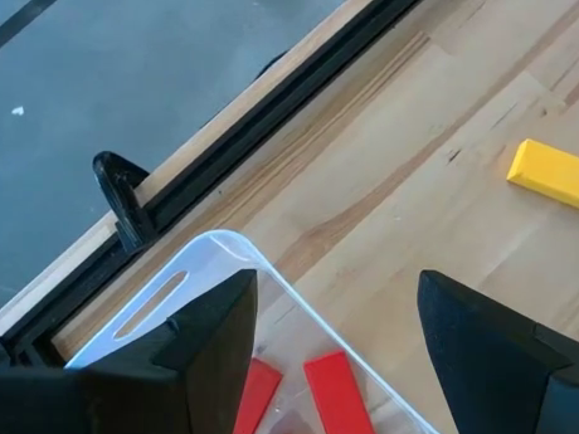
State the up/down offset of the red block at (327, 371) from the gripper's pointing line in the gripper's frame. -> 5.0in down
What's the sideways correction so the jaws line up with the yellow block at (565, 178)? -> 6.5in to the right
Give the along-axis distance from the fingertip plane to the yellow block at (565, 178). -> 6.8in
